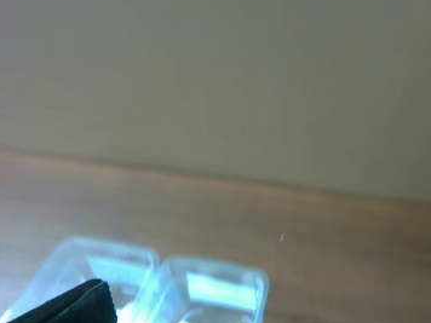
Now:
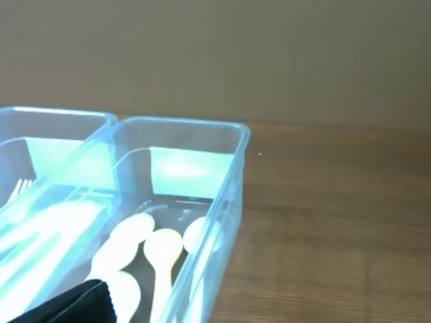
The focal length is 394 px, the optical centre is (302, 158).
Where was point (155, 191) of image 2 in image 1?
[191, 299]
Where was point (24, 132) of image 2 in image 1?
[87, 255]
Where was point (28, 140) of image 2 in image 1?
[89, 259]
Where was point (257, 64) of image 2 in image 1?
[282, 144]
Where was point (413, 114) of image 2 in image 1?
[430, 190]
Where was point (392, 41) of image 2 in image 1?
[414, 136]
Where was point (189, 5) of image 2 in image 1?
[217, 97]
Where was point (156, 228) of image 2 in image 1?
out of view
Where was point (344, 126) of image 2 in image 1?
[363, 194]
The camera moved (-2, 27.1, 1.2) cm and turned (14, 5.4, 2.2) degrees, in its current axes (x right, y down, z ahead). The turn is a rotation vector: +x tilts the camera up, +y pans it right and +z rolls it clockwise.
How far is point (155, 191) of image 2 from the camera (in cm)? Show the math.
In image 1: (191, 299)
Lens distortion: small
Without the rotation = (191, 299) rotated by (-14, -5.4, -2.2) degrees = (140, 434)
Parallax in y = 434 - 191 = 243 px
Pixels from centre = 434 - 158 = 276 px
Depth = (focal length * move down - pixels from centre * move ahead) / parallax = (394 * 27.1 - 276 * 1.2) / 243 = (10677.4 - 331.2) / 243 = 10346.2 / 243 = 42.6 cm
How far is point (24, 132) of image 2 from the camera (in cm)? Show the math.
In image 1: (87, 255)
Lens distortion: small
Without the rotation = (87, 255) rotated by (-14, -5.4, -2.2) degrees = (16, 387)
Parallax in y = 387 - 132 = 255 px
Pixels from centre = 387 - 158 = 229 px
Depth = (focal length * move down - pixels from centre * move ahead) / parallax = (394 * 27.1 - 229 * 1.2) / 255 = (10677.4 - 274.8) / 255 = 10402.6 / 255 = 40.8 cm
